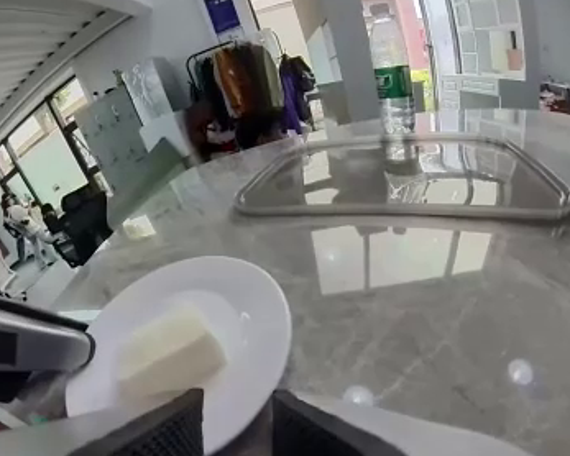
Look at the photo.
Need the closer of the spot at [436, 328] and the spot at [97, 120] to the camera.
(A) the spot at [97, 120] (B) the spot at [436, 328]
B
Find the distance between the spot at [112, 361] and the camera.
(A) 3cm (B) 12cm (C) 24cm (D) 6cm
B
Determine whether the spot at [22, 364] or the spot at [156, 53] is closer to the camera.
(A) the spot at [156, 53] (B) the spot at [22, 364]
B
